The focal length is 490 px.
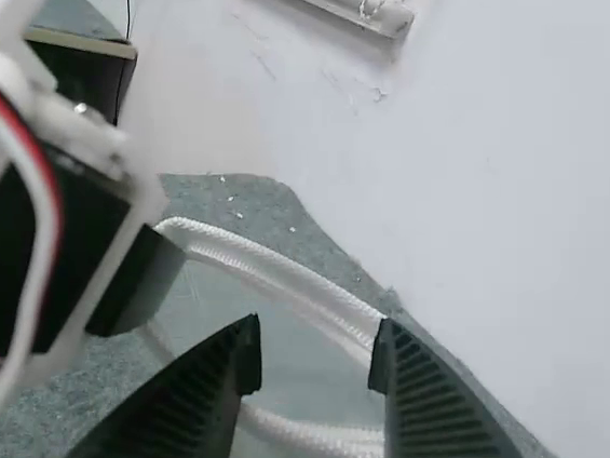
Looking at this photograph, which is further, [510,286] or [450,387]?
[510,286]

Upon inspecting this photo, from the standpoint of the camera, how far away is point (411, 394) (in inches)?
3.78

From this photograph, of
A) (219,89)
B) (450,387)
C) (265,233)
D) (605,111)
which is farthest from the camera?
(219,89)

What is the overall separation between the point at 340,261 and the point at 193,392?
465 millimetres

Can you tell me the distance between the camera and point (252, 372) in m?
0.123

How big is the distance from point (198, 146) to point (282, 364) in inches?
19.79

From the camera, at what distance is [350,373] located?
414 mm

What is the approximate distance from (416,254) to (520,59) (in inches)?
8.04

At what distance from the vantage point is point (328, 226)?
1.956 feet

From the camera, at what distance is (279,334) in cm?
42.0

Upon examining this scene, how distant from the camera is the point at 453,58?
461 millimetres

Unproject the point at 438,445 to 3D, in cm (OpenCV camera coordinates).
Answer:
(2.3, 3.7, 8.3)

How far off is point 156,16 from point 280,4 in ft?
1.134

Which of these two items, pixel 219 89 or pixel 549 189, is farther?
pixel 219 89

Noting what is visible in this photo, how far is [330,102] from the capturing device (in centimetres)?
58.4

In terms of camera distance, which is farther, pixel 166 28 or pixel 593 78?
pixel 166 28

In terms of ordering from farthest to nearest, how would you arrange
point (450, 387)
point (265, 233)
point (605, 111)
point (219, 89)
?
1. point (219, 89)
2. point (265, 233)
3. point (605, 111)
4. point (450, 387)

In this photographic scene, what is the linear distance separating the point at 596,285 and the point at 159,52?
78.1 cm

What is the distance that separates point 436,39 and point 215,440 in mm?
463

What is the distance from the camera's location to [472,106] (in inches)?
17.77

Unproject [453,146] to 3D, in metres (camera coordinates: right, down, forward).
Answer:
(0.143, -0.079, 0.469)

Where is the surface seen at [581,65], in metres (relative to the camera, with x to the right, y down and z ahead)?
(0.215, -0.127, 0.381)

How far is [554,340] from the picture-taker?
414 millimetres
